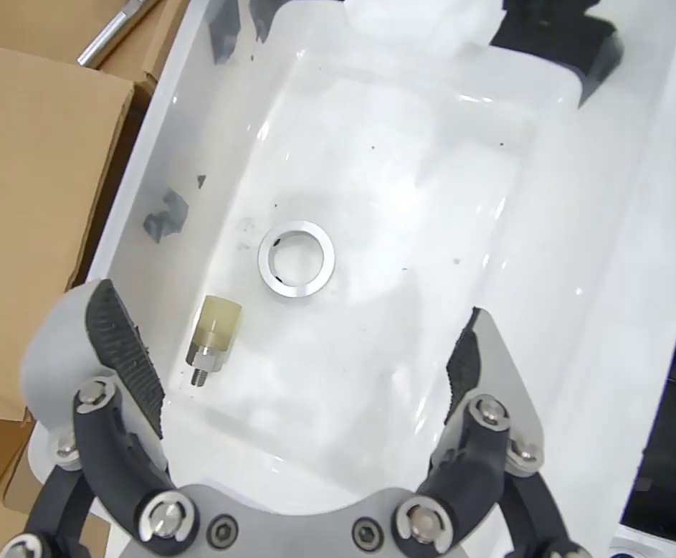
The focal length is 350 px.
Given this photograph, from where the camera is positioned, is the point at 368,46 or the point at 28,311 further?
the point at 368,46

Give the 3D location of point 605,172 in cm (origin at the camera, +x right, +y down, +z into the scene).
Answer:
(16.7, -6.7, 23.2)

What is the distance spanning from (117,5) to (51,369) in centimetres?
32.2

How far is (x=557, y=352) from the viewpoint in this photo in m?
0.224

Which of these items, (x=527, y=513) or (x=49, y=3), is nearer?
(x=527, y=513)

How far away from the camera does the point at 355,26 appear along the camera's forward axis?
24.3cm

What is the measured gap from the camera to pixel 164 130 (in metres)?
0.151

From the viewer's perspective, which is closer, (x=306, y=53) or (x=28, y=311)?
(x=28, y=311)

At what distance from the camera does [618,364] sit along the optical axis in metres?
0.223

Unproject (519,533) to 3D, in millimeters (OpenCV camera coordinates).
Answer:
(41, 57, 77)

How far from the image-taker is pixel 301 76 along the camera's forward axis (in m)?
0.242

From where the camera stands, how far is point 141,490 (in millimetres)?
61

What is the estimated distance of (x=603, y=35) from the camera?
16.7cm

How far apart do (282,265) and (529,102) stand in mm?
190

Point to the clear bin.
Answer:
(605, 216)

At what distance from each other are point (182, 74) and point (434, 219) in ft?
0.540

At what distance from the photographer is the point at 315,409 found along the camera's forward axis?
222 millimetres

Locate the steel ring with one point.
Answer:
(264,261)

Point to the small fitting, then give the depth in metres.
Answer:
(214, 330), 0.209 metres

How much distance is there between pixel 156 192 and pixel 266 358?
4.87 inches
